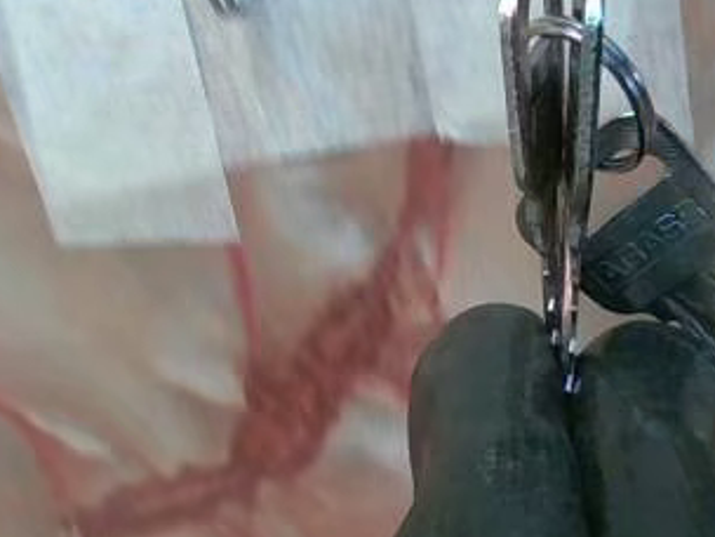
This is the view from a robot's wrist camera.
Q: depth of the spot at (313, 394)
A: ~15.3 cm
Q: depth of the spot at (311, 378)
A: ~15.2 cm
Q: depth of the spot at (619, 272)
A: ~10.6 cm
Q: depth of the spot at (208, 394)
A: ~16.0 cm
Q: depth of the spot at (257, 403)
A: ~15.7 cm
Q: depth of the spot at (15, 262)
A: ~16.4 cm
